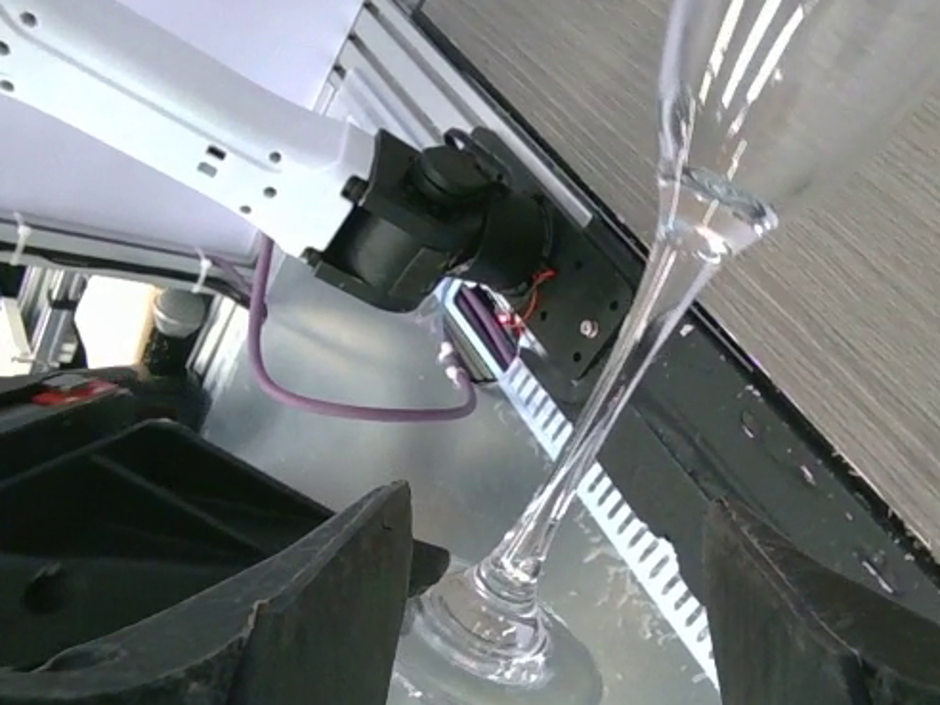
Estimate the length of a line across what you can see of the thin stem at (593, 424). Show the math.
True size ~ 9.1 cm
Endpoints: (502, 594), (697, 235)
Size in the image = sqrt((697 - 502)**2 + (594 - 235)**2) = 409 px
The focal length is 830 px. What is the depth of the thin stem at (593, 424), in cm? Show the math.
Depth = focal length * true size / size in the image = 830 * 9.1 / 409 = 18.5 cm
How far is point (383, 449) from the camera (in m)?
0.643
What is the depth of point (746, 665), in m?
0.113
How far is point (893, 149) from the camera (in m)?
0.390
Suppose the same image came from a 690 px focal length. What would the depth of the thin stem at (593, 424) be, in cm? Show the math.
Depth = focal length * true size / size in the image = 690 * 9.1 / 409 = 15.4 cm
